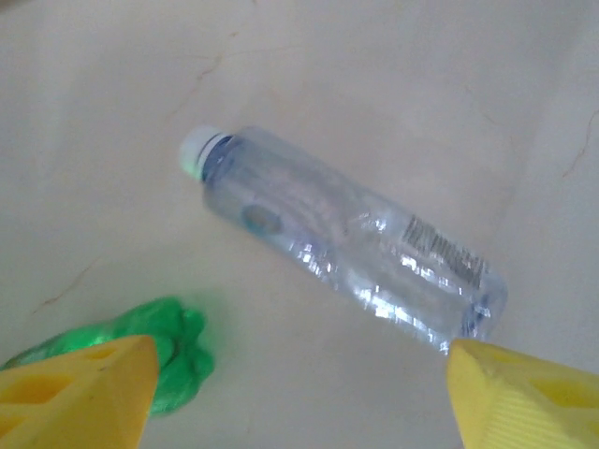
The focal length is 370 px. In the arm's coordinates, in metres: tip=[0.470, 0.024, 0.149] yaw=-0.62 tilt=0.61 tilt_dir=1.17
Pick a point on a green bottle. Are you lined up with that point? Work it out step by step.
Green bottle: pixel (175, 325)
Where the gripper would land if lowered vertically: (333, 308)
Offset right in the image ≈ -0.082 m
Offset up in the image ≈ -0.008 m
Image right, in the arm's axes = (cos(yaw), sin(yaw)) = (cos(-0.62), sin(-0.62)) = (0.814, -0.581)
Image up, in the arm's axes = (-sin(yaw), cos(yaw)) = (0.581, 0.814)
Move = offset right × image right + offset up × image up = -0.082 × (0.814, -0.581) + (-0.008) × (0.581, 0.814) = (-0.071, 0.041) m
New position = tip + move = (0.470, 0.024) + (-0.071, 0.041) = (0.399, 0.065) m
Distance to move = √((-0.071)² + 0.041²) = 0.082 m
Lined up (within 0.02 m)? 0.082 ≥ 0.02, so no
